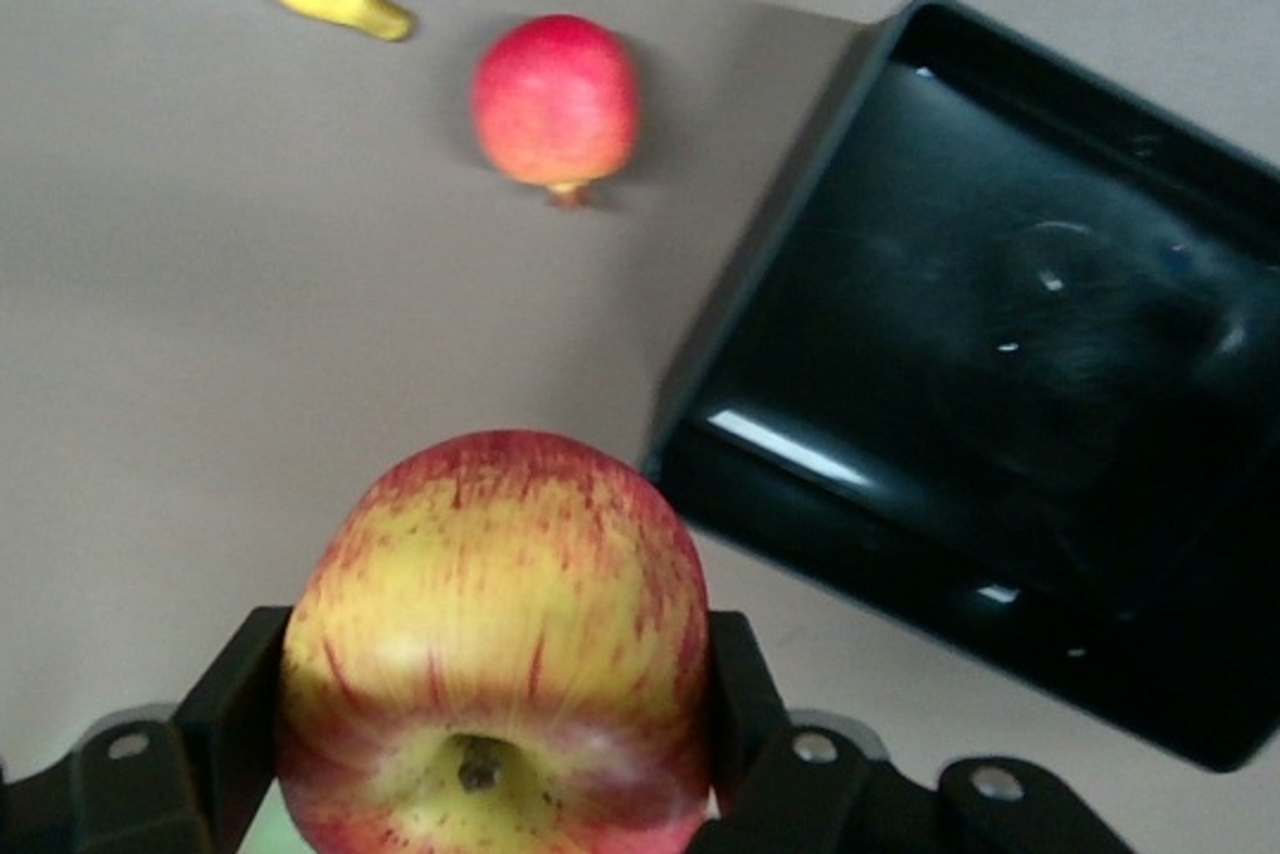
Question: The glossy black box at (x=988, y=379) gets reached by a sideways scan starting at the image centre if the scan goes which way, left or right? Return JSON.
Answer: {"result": "right"}

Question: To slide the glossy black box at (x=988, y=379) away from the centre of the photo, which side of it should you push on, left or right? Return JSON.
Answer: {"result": "left"}

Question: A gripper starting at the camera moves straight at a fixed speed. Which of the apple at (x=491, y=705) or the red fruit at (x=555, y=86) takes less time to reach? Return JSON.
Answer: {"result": "the apple"}

